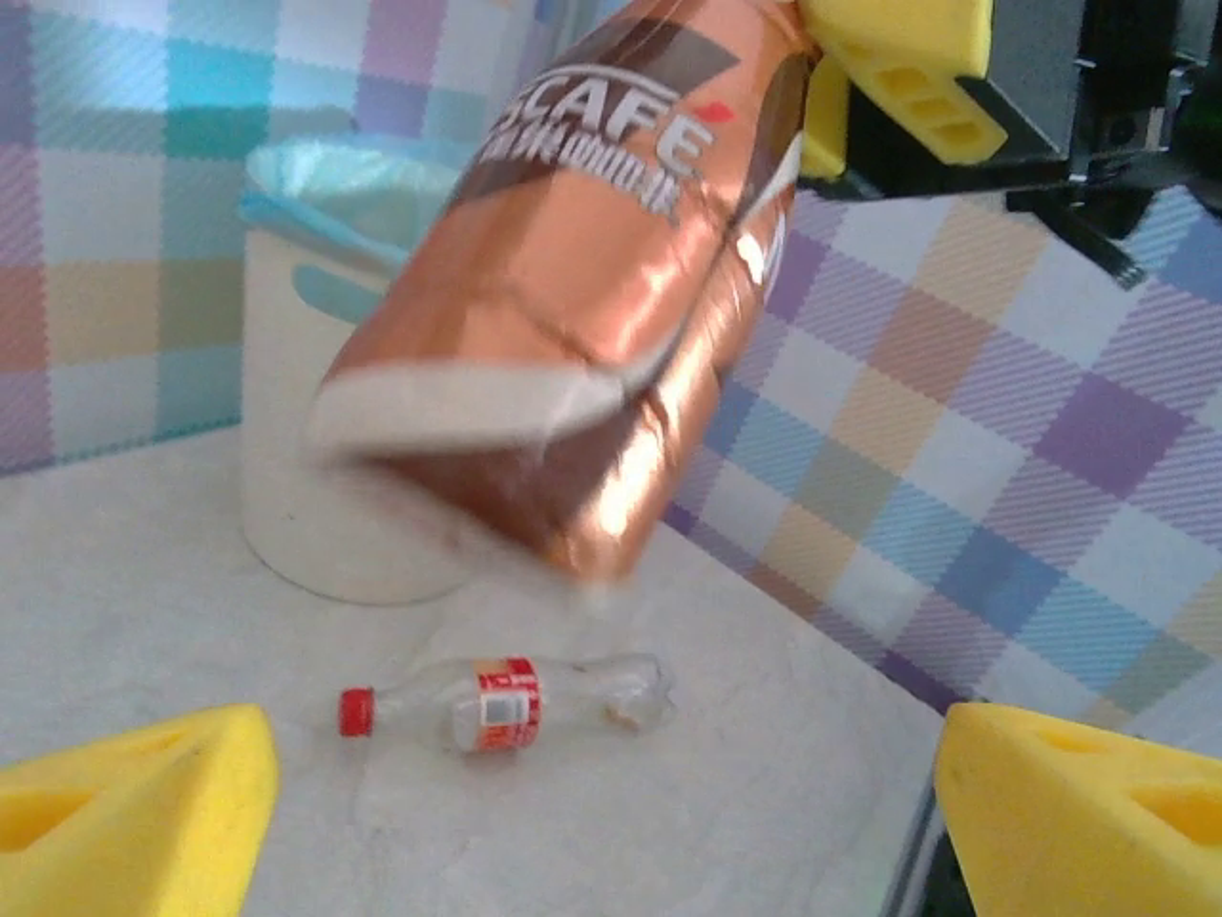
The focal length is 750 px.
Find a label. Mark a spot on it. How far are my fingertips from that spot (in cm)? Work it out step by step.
Where the fingertips would meet: pixel (606, 744), depth ≈ 9.3 cm
Label: pixel (510, 705), depth ≈ 50.2 cm
Forward = object depth - fingertip depth = 50.2 - 9.3 = 40.9 cm
Right of the fingertips ≈ -6.1 cm
Down from the fingertips ≈ 12.9 cm
Straight-line distance = √(forward² + right² + down²) = √(40.9² + (-6.1)² + 12.9²) = 43.3 cm
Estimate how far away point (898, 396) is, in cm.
75.8
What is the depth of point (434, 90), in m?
0.762
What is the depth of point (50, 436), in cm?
63.3
